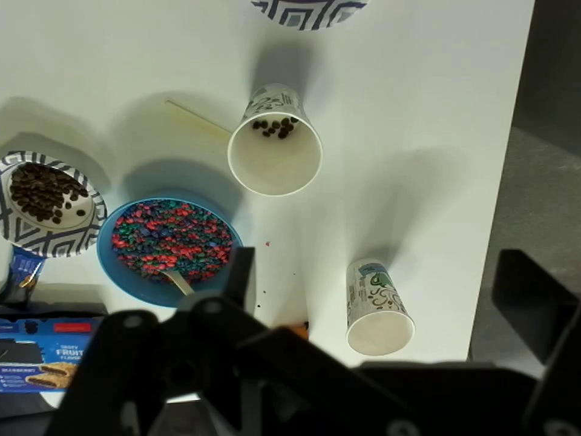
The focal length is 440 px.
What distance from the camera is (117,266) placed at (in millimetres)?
557

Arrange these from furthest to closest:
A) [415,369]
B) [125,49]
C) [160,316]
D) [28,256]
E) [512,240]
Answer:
[512,240] → [160,316] → [28,256] → [125,49] → [415,369]

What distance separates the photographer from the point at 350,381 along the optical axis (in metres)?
0.081

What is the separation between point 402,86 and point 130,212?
13.43 inches

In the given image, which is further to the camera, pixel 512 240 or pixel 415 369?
pixel 512 240

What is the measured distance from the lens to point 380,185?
0.557 m

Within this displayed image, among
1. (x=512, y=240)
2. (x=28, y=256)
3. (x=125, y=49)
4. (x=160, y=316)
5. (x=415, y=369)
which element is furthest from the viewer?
(x=512, y=240)

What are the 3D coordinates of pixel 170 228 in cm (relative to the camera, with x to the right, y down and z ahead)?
(-14.7, 1.3, 54.2)

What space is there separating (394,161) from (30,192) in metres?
0.446

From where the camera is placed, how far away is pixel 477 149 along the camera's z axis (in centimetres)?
53.1

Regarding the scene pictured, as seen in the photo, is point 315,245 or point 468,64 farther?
point 315,245

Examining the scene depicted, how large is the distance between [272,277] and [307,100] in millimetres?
269

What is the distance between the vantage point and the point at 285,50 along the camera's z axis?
0.458m

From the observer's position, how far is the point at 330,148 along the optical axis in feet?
1.724

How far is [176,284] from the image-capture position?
569 mm

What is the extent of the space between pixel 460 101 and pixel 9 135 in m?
0.510

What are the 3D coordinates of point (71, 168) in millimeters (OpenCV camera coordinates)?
(-245, -56, 496)

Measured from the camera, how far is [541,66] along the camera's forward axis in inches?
27.86

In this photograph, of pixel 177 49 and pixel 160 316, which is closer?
pixel 177 49

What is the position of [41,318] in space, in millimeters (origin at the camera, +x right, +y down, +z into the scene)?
(-357, 144, 637)

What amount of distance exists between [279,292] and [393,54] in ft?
1.205

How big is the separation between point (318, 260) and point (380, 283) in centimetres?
9.5

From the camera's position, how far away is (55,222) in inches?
22.56
